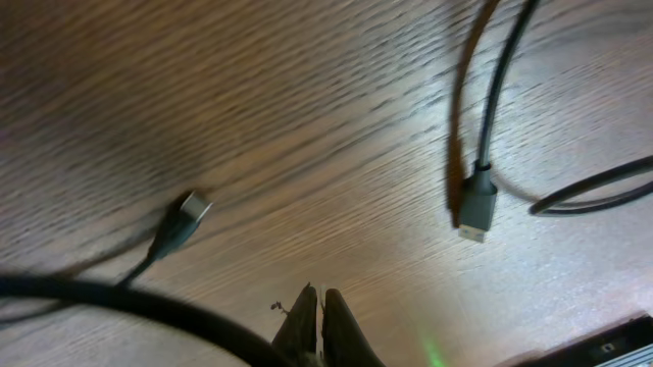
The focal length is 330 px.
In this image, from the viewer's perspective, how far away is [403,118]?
0.386 feet

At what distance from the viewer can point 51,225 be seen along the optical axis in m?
0.11

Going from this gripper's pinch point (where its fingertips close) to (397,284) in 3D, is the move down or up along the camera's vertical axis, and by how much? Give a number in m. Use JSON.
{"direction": "down", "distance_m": 0.021}

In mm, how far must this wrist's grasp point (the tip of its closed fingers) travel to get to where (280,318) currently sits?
93

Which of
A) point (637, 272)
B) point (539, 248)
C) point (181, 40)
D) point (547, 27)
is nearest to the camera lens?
point (181, 40)

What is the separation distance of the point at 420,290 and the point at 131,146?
0.534 feet

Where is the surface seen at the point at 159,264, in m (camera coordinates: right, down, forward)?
(-0.067, 0.033, 0.134)

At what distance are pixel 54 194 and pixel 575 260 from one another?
27.3 centimetres

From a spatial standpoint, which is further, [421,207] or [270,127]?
[421,207]

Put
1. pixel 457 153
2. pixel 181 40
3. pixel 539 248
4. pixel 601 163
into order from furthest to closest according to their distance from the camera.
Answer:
pixel 539 248
pixel 601 163
pixel 457 153
pixel 181 40

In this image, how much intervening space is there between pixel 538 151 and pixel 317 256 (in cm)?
10.7

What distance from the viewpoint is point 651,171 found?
0.17m

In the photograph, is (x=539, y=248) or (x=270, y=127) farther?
(x=539, y=248)

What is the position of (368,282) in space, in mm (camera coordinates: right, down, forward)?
(24, 53, 174)

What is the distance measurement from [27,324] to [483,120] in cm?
20.2

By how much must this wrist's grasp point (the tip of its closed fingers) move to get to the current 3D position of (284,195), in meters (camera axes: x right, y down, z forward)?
(-0.015, -0.030, 0.032)

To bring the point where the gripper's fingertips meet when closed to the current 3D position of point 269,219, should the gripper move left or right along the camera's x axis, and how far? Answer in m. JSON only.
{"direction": "left", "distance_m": 0.021}

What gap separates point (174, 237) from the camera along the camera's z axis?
124 mm

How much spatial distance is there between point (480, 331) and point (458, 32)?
22.6 cm

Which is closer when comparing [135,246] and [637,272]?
[135,246]

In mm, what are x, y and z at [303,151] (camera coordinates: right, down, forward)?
(-7, -11, 117)

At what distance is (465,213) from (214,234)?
4.26 inches

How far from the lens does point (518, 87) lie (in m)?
0.12

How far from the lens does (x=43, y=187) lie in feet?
0.34

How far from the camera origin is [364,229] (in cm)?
14.8

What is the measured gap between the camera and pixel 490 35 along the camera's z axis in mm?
106

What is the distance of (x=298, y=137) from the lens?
11.3cm
